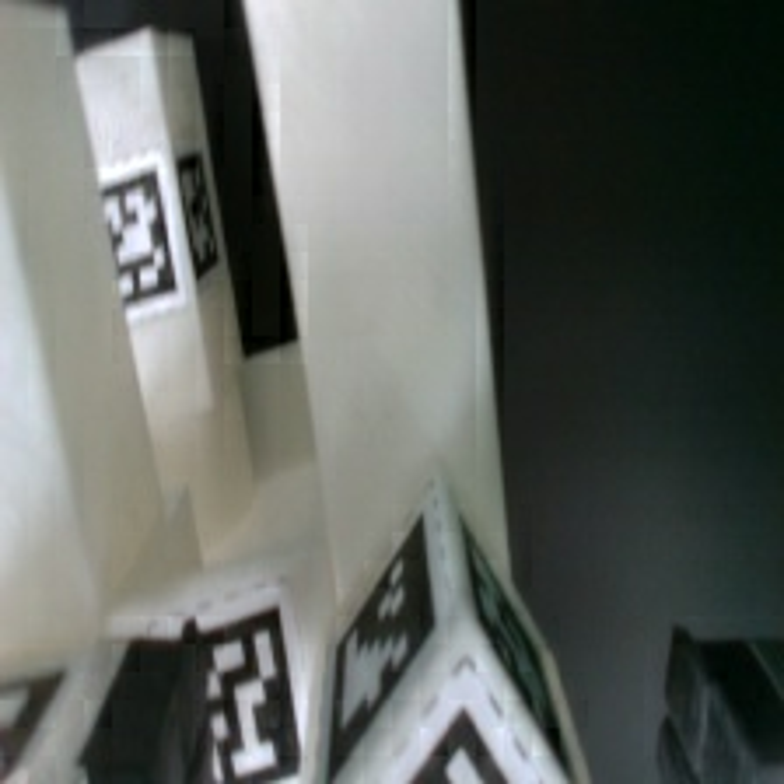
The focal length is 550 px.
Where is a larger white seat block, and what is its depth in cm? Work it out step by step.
Position in the image: (365, 113)
Edge pixels: (296, 295), (479, 267)
Apparent size = √((479 − 296)² + (295 − 267)²) = 185 px
True size ≈ 2.8 cm
Distance = focal length × true size ÷ apparent size = 550 × 2.8 ÷ 185 = 8.3 cm
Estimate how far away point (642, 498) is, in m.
0.21
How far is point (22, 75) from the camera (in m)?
0.09
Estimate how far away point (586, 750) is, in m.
0.22
